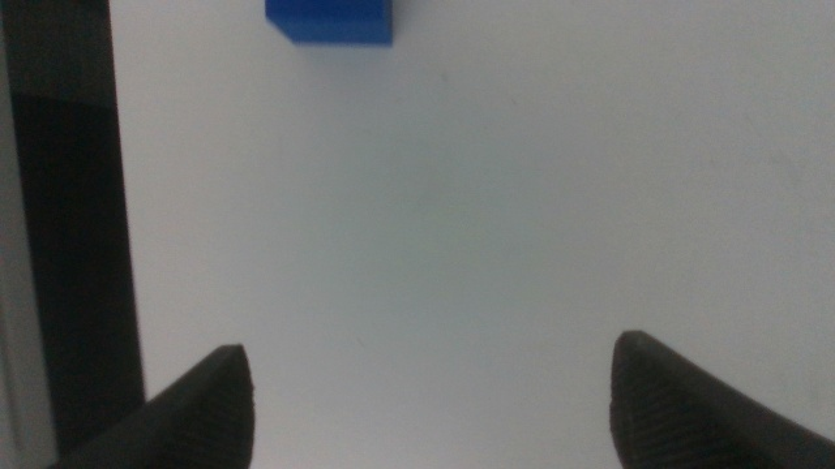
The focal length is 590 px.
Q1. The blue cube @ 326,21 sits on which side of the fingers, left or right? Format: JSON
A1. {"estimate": "left"}

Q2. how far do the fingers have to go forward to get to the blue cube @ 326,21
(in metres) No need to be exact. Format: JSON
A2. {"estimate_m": 0.16}

